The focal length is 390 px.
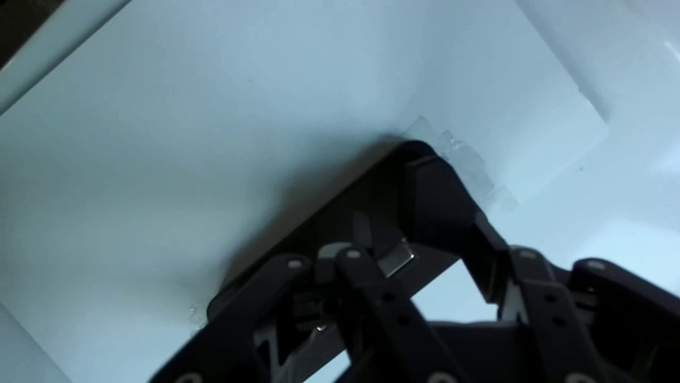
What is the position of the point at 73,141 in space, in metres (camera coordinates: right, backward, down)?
(-0.137, -0.200, -0.027)

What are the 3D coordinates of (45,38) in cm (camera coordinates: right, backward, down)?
(-15.2, -20.0, -7.9)

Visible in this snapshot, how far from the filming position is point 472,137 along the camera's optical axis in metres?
0.196

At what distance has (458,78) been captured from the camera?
19.4 cm

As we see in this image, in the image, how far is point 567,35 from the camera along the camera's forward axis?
0.196 metres

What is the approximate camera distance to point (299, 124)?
0.647 ft

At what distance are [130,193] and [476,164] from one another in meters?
0.177

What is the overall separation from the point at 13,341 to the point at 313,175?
0.185 m

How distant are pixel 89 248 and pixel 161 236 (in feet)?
0.127

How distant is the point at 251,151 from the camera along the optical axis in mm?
199

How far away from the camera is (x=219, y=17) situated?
194 millimetres

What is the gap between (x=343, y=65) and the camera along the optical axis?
19.4 centimetres

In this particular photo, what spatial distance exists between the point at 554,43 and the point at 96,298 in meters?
0.271

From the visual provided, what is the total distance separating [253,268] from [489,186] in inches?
4.93

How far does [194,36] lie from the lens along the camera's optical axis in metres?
0.195

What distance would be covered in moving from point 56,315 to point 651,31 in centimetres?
33.9

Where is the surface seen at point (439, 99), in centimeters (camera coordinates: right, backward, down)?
(4.8, -19.5, -4.7)

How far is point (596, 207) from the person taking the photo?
202mm
